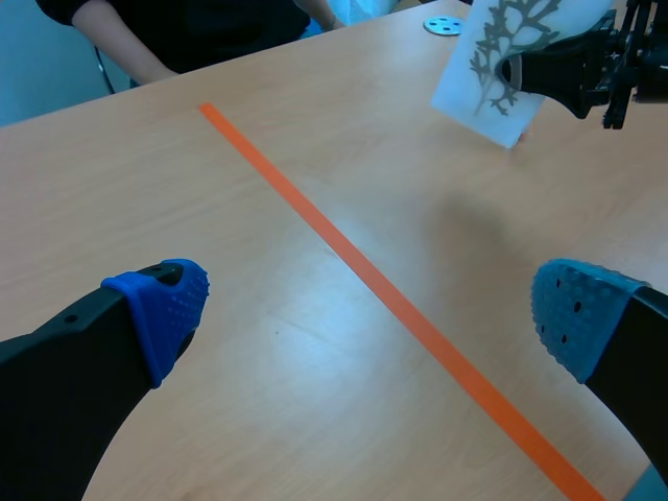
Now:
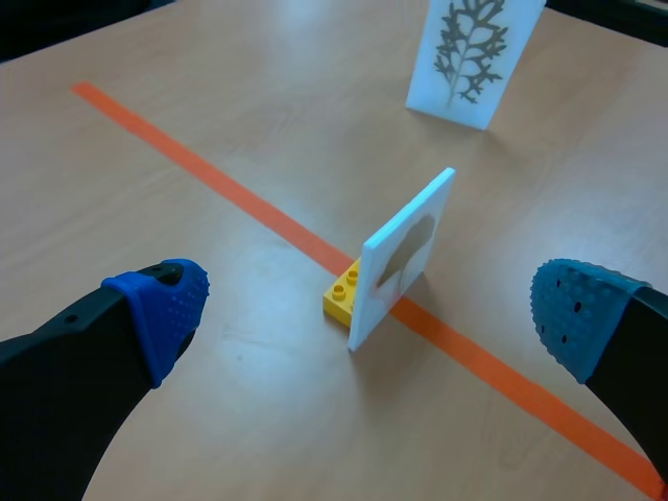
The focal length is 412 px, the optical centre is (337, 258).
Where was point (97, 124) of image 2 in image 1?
[211, 137]
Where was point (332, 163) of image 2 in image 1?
[387, 194]
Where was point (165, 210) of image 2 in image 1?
[247, 212]
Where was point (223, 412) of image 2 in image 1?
[258, 369]
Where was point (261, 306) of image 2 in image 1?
[303, 298]
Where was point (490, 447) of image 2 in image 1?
[458, 445]
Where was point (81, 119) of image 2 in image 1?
[201, 132]
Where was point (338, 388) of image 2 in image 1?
[347, 372]
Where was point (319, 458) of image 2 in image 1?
[320, 419]
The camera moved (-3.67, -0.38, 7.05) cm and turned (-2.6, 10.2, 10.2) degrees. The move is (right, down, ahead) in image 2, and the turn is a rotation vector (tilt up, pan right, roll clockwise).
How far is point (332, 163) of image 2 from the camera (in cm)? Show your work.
In image 1: (387, 194)
Lens distortion: small
Corrected for the turn = (387, 194) rotated by (2.6, -10.2, -10.2) degrees = (300, 174)
Parallax in x = 300 − 332 = -32 px
Pixels from centre = 300 − 337 = -37 px
Depth = (focal length × move right − pixels from centre × move ahead) / parallax = (412 × (-3.67) − (-37) × 7.05) / (-32) = (-1512.04 − (-260.85)) / (-32) = -1251.19 / (-32) = 39.1 cm
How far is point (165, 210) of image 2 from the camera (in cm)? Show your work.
In image 1: (247, 212)
Lens distortion: small
Corrected for the turn = (247, 212) rotated by (2.6, -10.2, -10.2) degrees = (157, 214)
Parallax in x = 157 − 165 = -8 px, too small to triangulate
Estimated depth ≈ 34.2 cm
